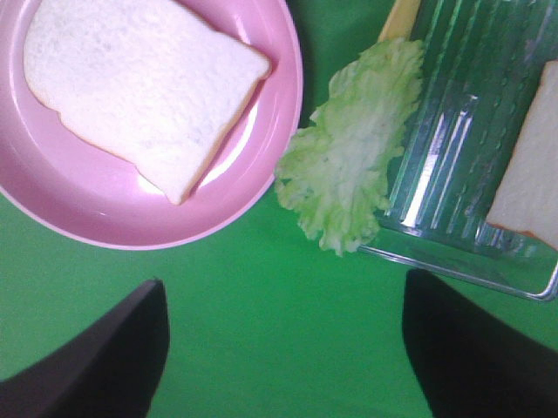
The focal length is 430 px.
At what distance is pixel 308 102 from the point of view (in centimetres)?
28.2

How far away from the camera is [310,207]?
22.2cm

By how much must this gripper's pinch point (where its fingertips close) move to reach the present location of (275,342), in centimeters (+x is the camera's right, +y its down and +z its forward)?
(-0.3, 7.7, 19.3)

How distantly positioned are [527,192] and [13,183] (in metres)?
0.309

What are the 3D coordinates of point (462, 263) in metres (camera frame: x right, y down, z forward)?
(0.113, 0.044, 0.271)

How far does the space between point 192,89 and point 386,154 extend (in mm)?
121

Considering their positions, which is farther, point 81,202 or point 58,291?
point 58,291

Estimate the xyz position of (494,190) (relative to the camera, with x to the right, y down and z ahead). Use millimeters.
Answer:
(141, -2, 287)

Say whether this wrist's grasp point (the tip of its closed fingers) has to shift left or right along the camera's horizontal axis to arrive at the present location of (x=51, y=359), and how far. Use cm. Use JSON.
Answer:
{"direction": "left", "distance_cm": 4.1}

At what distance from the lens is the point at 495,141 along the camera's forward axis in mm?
284

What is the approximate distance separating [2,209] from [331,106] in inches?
9.47

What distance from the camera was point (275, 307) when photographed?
0.309 m

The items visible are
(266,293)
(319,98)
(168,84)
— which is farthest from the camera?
(266,293)

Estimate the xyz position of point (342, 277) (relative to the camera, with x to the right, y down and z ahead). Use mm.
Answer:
(44, 59, 303)

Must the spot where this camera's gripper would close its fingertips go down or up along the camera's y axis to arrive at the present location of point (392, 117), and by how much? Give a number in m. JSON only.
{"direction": "up", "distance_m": 0.074}

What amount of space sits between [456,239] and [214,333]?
0.181 meters

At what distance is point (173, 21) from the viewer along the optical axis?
251mm

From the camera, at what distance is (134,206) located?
0.287 m

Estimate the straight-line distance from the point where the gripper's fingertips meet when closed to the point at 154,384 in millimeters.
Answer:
37

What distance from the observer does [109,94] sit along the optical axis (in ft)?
0.851

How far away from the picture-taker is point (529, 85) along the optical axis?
0.910 ft

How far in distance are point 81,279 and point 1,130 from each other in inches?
4.39

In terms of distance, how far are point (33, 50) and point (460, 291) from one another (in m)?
0.316

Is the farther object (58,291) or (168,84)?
(58,291)

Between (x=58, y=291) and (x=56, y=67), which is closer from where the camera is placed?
(x=56, y=67)

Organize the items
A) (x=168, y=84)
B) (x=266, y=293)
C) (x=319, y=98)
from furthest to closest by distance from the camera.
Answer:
(x=266, y=293), (x=319, y=98), (x=168, y=84)

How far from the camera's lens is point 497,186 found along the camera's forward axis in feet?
0.938
